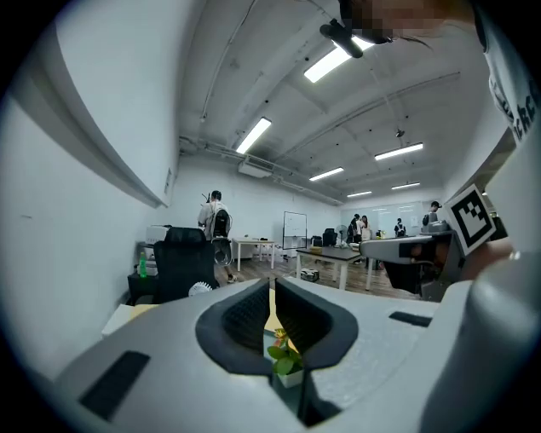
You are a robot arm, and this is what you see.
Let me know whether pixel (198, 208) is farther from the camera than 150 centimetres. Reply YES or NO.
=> YES
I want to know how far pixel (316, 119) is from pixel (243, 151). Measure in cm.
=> Close to 184.3 centimetres.
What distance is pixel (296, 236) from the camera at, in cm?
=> Maybe 486.3 centimetres.
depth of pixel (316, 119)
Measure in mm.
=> About 2438 millimetres from the camera.
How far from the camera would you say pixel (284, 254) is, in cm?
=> About 463.1 centimetres.
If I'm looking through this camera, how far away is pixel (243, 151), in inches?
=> Roughly 110.1 inches.
